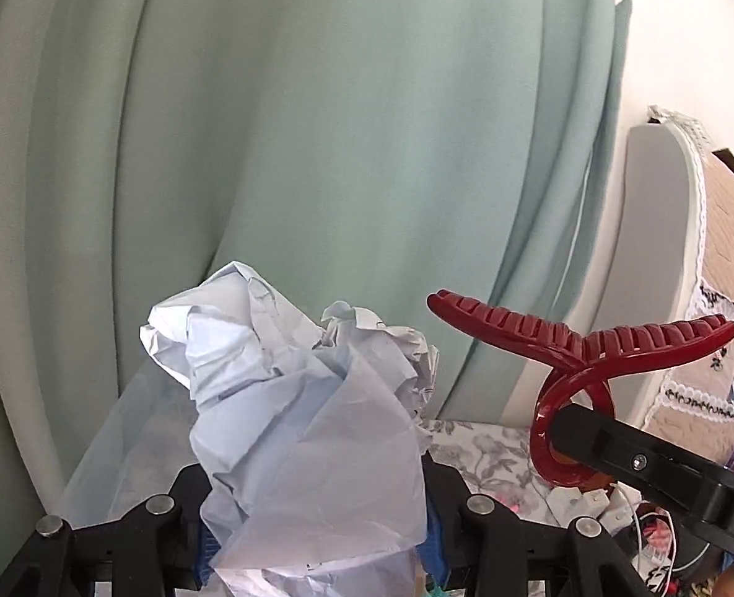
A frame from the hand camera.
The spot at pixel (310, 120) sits 34 centimeters from the camera.
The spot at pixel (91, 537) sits 6 centimeters from the camera.
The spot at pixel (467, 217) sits 42 centimeters from the camera.
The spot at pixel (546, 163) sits 44 centimeters from the camera.
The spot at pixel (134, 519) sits 6 centimeters from the camera.
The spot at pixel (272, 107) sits 33 centimeters from the camera.
